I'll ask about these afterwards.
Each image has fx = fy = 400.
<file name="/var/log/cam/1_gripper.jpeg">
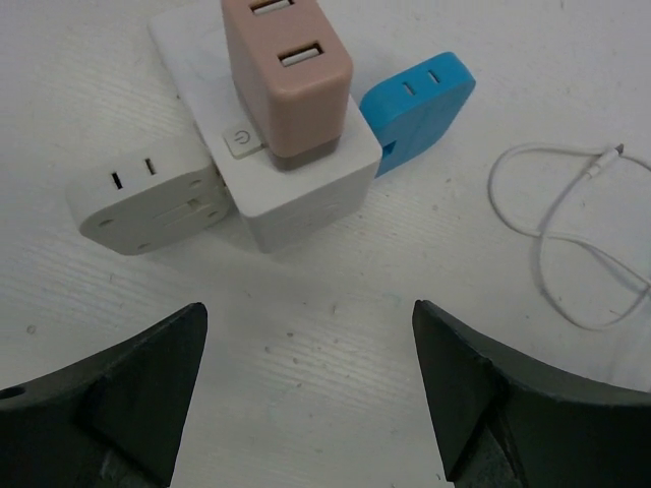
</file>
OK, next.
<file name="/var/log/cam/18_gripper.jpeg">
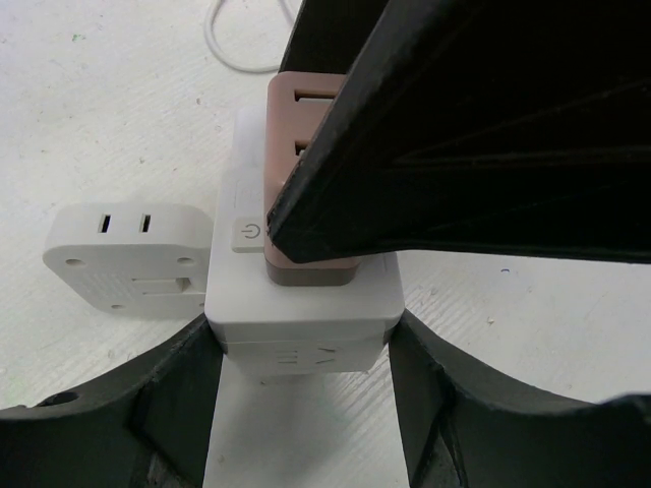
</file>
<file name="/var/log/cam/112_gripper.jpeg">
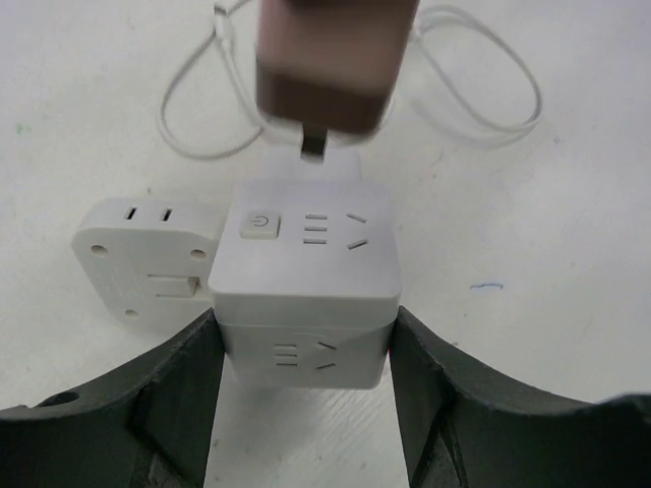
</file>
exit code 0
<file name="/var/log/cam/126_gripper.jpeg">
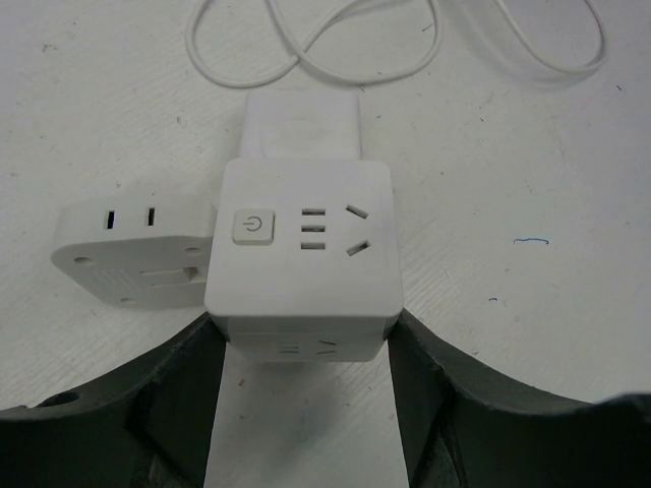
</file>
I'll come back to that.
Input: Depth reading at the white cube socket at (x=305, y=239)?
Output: 0.124 meters
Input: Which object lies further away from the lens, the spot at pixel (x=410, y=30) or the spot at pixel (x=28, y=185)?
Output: The spot at pixel (x=410, y=30)
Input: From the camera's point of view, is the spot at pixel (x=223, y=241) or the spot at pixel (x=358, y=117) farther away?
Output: The spot at pixel (x=358, y=117)
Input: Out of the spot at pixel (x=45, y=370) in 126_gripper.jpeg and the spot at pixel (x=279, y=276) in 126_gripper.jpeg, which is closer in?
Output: The spot at pixel (x=279, y=276) in 126_gripper.jpeg
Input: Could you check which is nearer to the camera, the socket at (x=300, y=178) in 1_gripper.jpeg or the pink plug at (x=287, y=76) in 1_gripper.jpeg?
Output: The pink plug
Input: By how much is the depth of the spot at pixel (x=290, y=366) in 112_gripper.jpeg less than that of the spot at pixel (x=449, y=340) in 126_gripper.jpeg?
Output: 0.072 meters
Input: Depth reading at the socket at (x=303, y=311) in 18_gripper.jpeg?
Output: 0.113 meters
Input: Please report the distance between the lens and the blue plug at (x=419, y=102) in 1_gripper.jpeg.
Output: 0.158 meters
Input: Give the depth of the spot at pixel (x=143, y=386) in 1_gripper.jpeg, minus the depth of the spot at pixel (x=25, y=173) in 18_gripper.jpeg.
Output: -0.083 meters
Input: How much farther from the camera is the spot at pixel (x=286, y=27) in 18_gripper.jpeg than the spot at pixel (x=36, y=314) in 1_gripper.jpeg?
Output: 0.031 meters
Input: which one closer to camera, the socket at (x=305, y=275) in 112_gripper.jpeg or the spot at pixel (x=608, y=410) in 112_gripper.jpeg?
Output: The spot at pixel (x=608, y=410) in 112_gripper.jpeg
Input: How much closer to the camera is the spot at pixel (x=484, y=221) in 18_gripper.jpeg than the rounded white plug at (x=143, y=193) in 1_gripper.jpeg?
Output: 0.072 meters
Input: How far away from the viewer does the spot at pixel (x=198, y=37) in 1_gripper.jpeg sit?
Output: 0.178 meters
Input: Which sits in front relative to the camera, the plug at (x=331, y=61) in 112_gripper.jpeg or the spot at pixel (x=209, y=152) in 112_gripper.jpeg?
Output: The plug at (x=331, y=61) in 112_gripper.jpeg
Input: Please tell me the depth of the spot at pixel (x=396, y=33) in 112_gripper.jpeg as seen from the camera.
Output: 0.063 meters
